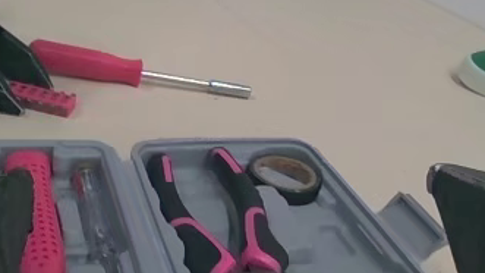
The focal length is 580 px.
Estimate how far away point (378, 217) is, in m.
0.301
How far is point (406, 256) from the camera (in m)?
0.277
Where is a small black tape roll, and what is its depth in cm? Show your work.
Position in the image: (293, 178)
Opposite edges: (256, 157), (317, 195)
Apparent size = √((317 - 256)² + (195 - 157)²) = 72 px
Actual size ≈ 4.2 cm
Distance = focal length · actual size / apparent size = 580 · 4.2 / 72 = 33.8 cm
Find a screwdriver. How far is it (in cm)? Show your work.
Position in the image: (69, 60)
Opposite edges: (35, 54), (250, 93)
Apparent size = √((250 - 35)² + (93 - 54)²) = 219 px
Actual size ≈ 16.3 cm
Distance = focal length · actual size / apparent size = 580 · 16.3 / 219 = 43.2 cm
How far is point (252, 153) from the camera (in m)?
0.346
